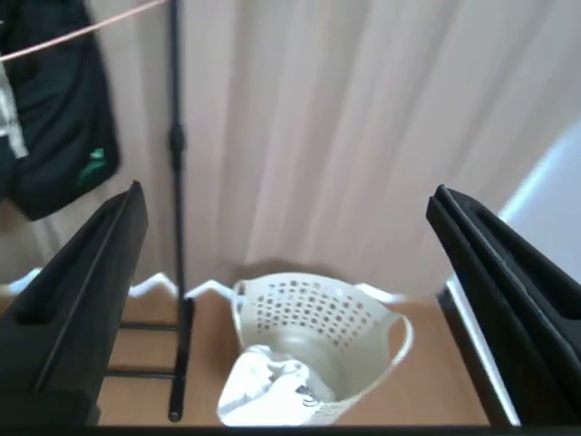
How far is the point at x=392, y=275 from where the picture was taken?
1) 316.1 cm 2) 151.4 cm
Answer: 2
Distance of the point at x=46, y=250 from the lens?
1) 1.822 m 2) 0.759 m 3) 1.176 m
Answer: 3
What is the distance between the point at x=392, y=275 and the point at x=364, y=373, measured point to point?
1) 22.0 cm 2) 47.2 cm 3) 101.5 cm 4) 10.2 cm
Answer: 2
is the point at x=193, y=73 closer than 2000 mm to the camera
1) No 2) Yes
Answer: 2
